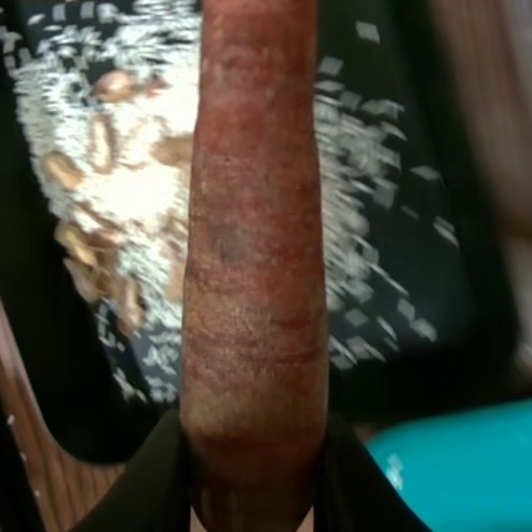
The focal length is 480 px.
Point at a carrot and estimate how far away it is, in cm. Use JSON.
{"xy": [253, 415], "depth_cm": 7.6}
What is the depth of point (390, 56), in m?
0.178
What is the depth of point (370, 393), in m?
0.199
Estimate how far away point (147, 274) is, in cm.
21.6
